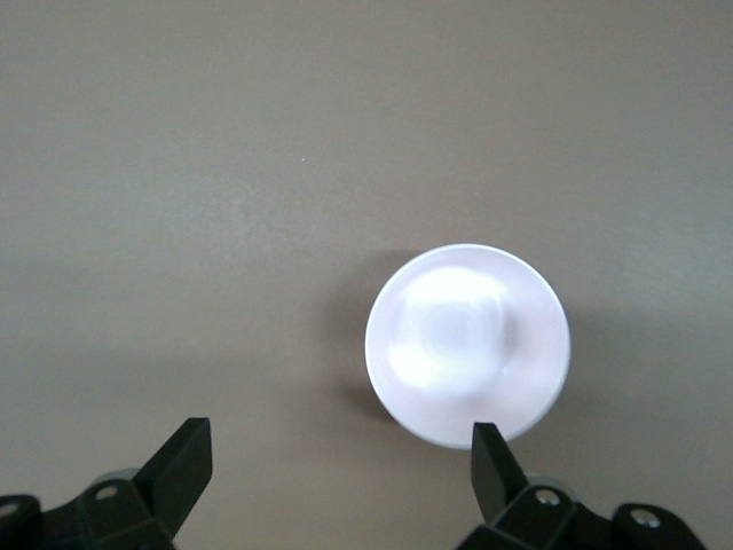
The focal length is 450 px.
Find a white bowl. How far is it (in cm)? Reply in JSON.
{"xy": [466, 344], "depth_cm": 30.7}
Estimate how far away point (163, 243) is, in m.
0.306
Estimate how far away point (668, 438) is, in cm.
30.7
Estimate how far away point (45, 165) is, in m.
0.305
